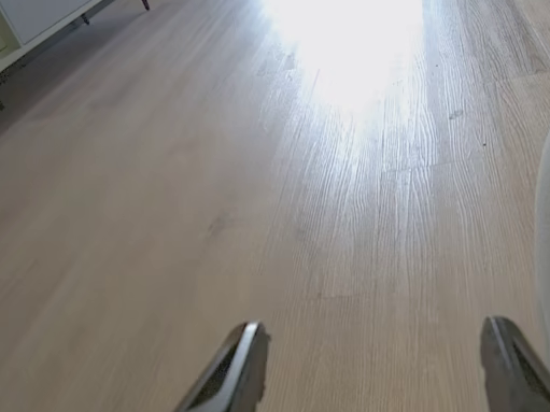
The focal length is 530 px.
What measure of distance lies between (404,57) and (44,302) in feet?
3.063

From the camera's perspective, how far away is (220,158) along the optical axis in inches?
45.10

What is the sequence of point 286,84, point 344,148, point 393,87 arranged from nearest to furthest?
1. point 344,148
2. point 393,87
3. point 286,84

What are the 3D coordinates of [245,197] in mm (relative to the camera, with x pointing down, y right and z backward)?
(-13, -49, -990)

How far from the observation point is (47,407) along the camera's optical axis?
2.380ft

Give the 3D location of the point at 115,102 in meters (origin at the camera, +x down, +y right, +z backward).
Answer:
(-0.285, -0.438, -1.630)

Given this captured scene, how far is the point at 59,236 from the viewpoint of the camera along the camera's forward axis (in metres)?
1.085

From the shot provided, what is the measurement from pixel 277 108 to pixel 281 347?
73.1cm

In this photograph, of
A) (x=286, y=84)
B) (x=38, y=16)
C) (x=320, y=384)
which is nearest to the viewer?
(x=320, y=384)

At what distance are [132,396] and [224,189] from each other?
449mm

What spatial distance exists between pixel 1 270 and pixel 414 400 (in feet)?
2.680

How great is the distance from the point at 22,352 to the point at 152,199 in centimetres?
36.5

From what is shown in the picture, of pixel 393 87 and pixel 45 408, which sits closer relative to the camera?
pixel 45 408

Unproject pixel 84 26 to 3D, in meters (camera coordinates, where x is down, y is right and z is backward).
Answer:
(-0.785, -0.823, -2.597)

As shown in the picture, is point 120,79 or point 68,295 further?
point 120,79

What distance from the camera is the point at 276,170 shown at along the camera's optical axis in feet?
3.404

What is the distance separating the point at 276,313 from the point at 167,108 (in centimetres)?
90.5

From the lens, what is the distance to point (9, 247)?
1112mm

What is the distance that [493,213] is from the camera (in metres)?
0.744

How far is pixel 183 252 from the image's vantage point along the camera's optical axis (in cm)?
90.9

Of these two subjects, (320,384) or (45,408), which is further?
(45,408)

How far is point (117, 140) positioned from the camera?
1404mm

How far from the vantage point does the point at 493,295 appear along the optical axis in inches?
24.54
